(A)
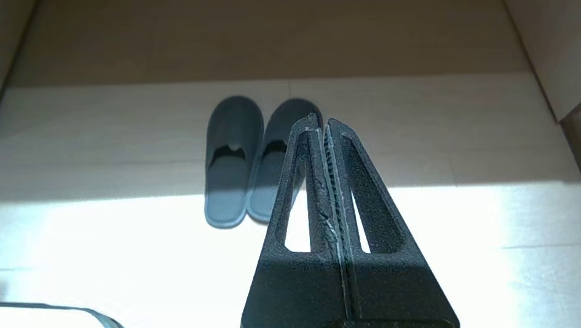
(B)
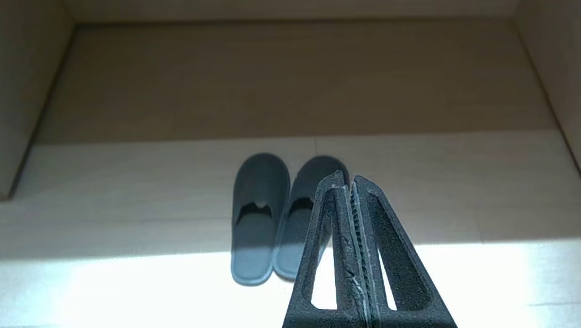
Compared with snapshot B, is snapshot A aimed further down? yes
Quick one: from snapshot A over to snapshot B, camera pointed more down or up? up
